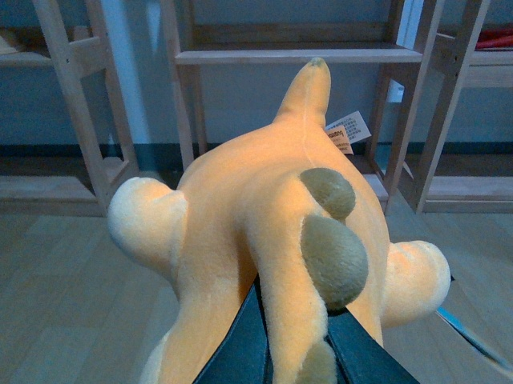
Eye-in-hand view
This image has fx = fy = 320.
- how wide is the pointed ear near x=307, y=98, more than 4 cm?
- no
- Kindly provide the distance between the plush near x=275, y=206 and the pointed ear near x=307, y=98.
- About 14.8 cm.
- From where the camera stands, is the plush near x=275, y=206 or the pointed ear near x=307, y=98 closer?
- The plush, by the look of it.
